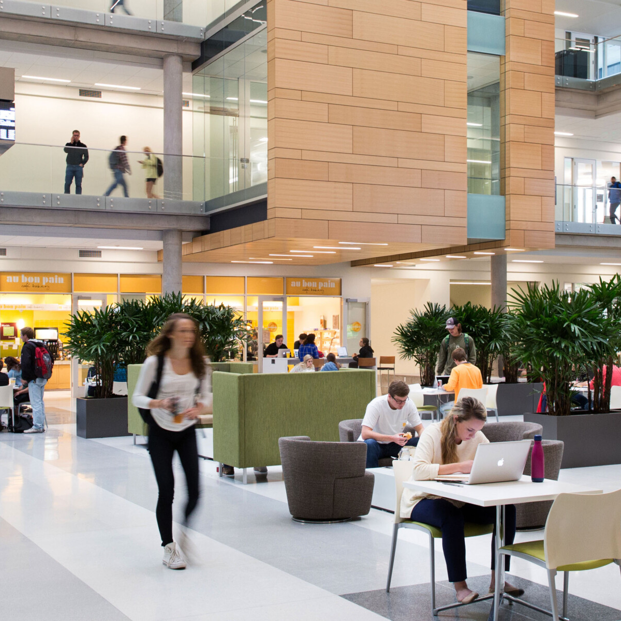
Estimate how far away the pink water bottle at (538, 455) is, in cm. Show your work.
Edges: (536, 434), (538, 482)
Real size ≈ 25.0 cm
Apparent size = sqrt((538 - 536)^2 + (482 - 434)^2) = 48 px
Focal length ≈ 940 px
Depth = focal length * real size / apparent size = 940 * 25.0 / 48 = 489.6 cm
